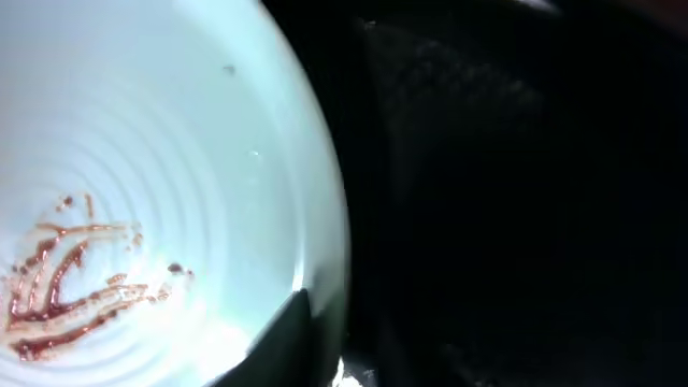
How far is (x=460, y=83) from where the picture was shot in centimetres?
8.5

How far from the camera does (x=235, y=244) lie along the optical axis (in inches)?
3.70

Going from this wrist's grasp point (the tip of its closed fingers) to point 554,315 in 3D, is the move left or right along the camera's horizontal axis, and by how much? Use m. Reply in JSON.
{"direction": "right", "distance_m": 0.051}

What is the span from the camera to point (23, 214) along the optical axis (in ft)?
0.347

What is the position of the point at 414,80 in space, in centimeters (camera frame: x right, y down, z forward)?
(1.9, -2.8, 8.8)

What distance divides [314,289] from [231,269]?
0.024m

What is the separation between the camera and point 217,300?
3.76 inches

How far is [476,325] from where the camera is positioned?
0.289ft

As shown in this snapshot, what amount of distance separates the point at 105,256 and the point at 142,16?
68 mm

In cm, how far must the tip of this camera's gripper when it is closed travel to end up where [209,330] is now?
3.7

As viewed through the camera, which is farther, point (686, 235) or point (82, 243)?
point (82, 243)

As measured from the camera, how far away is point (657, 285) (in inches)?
3.03

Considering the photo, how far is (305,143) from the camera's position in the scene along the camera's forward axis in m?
0.089

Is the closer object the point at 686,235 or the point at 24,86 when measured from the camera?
the point at 686,235

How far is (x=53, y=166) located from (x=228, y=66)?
6.2cm

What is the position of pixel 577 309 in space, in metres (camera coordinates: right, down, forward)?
(0.056, 0.028, 0.082)

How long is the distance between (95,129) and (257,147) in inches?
1.96

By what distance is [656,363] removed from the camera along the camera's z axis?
78 millimetres

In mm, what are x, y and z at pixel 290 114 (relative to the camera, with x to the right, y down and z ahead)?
(-13, -20, 89)

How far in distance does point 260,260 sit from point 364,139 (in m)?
0.042

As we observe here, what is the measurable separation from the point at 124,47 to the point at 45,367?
0.328 feet

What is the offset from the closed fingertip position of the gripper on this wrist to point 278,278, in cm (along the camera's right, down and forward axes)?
(-1.6, -1.2, -0.3)

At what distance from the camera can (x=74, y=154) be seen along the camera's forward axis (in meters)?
0.101
